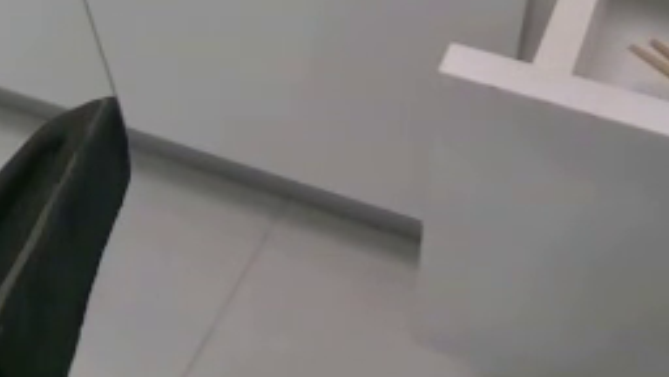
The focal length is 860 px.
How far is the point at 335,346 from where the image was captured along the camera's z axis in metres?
0.850

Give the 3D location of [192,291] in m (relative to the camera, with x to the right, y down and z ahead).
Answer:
(-0.147, 0.106, 0.893)

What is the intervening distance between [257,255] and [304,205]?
7.8 centimetres

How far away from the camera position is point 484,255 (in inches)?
15.62

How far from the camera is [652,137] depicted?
0.992 ft

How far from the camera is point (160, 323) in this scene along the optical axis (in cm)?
87.4

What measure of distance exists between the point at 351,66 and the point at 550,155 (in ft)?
1.286

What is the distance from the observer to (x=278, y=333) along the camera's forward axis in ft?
2.828

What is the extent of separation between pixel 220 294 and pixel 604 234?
590 mm

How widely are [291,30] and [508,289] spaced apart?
0.359 metres

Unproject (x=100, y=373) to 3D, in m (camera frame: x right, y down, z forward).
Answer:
(-0.228, 0.180, 0.851)

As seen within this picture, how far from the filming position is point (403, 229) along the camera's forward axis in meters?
0.921

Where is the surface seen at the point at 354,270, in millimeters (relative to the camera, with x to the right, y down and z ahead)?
(20, 85, 897)

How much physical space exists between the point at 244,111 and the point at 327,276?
202 millimetres

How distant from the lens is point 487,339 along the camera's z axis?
457 millimetres

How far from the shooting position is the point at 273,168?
0.851 meters

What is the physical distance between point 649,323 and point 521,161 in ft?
0.381

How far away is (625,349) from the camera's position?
0.415 m
